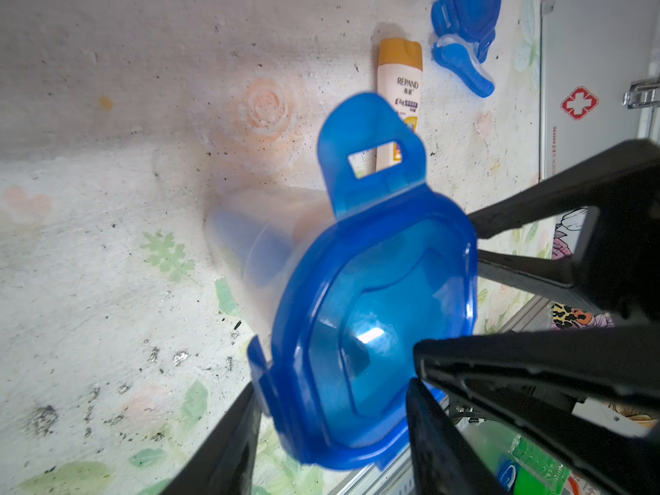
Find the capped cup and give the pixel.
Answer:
(258, 256)

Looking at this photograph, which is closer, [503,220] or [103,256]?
[503,220]

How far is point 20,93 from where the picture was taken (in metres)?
0.129

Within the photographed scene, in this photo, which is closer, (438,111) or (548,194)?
(548,194)

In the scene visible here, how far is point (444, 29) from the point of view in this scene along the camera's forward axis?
261 mm

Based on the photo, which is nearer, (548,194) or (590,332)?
(590,332)

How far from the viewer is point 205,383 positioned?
0.210 metres

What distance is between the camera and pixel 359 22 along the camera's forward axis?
21.5cm

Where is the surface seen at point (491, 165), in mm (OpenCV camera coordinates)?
(218, -104, 366)

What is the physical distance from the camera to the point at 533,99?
0.392 m

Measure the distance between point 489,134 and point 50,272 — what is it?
0.429 m

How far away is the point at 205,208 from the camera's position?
184 mm

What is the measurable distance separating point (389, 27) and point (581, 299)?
9.26 inches

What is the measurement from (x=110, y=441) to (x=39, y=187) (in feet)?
0.494

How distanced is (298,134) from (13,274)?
175 millimetres

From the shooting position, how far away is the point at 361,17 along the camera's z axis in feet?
0.705

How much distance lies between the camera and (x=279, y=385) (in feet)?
0.242

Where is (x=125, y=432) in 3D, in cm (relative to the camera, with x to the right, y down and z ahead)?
(-13.3, 11.3, 18.7)
